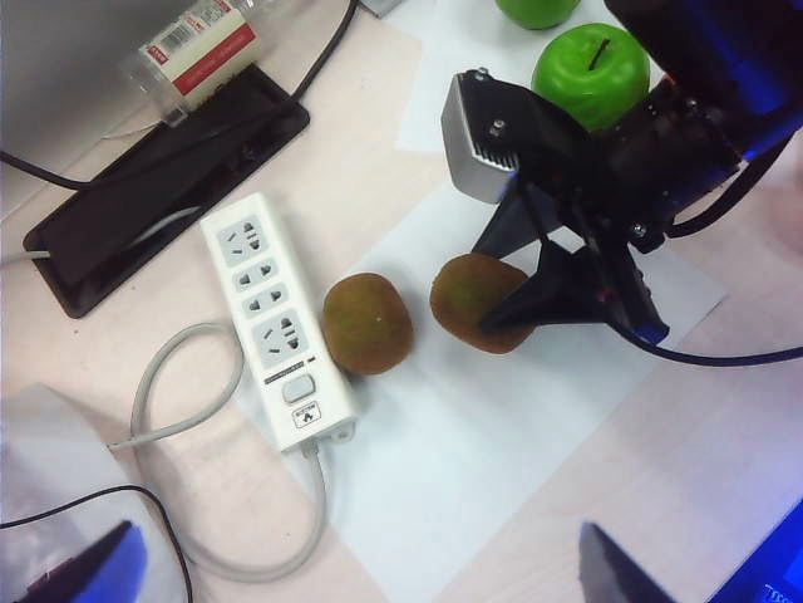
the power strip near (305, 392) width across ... 6 centimetres
